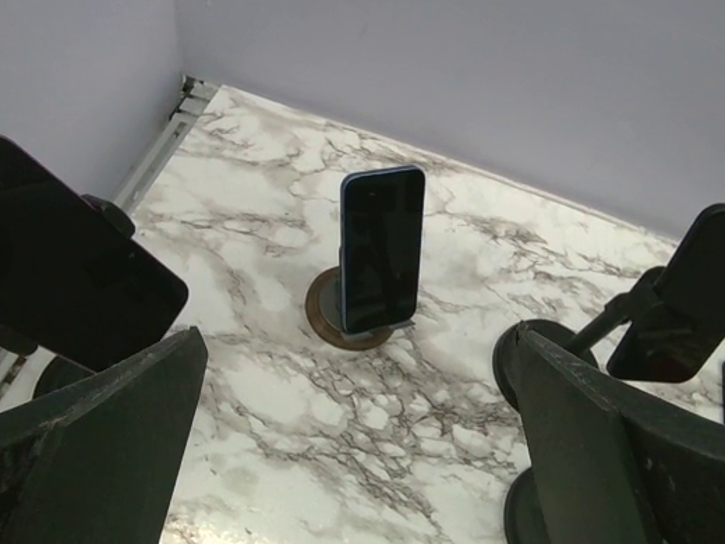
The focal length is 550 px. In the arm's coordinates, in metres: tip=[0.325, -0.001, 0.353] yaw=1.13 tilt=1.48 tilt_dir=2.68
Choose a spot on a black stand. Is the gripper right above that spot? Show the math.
Black stand: pixel (62, 373)
Spot straight below the gripper: (268, 542)
Gap right in the image ≈ -0.176 m
Gap up in the image ≈ 0.113 m
Image right, in the arm's axes = (cos(yaw), sin(yaw)) = (cos(1.13), sin(1.13)) = (0.427, 0.904)
Image up, in the arm's axes = (-sin(yaw), cos(yaw)) = (-0.904, 0.427)
Move = gap right · image right + gap up · image up = -0.176 · (0.427, 0.904) + 0.113 · (-0.904, 0.427) = (-0.177, -0.111) m
Target = tip + move = (0.325, -0.001) + (-0.177, -0.111) = (0.148, -0.112) m
Length of the move = √((-0.177)² + (-0.111)²) = 0.209 m
Lined up (within 0.02 m)? 0.209 ≥ 0.02, so no
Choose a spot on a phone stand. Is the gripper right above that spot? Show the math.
Phone stand: pixel (322, 300)
Spot straight below the gripper: (268, 542)
Gap right in the image ≈ 0.028 m
Gap up in the image ≈ 0.212 m
Image right, in the arm's axes = (cos(yaw), sin(yaw)) = (cos(1.13), sin(1.13)) = (0.427, 0.904)
Image up, in the arm's axes = (-sin(yaw), cos(yaw)) = (-0.904, 0.427)
Move = gap right · image right + gap up · image up = 0.028 · (0.427, 0.904) + 0.212 · (-0.904, 0.427) = (-0.180, 0.116) m
Target = tip + move = (0.325, -0.001) + (-0.180, 0.116) = (0.145, 0.115) m
Length of the move = √((-0.180)² + 0.116²) = 0.214 m
Lined up (within 0.02 m)? 0.214 ≥ 0.02, so no
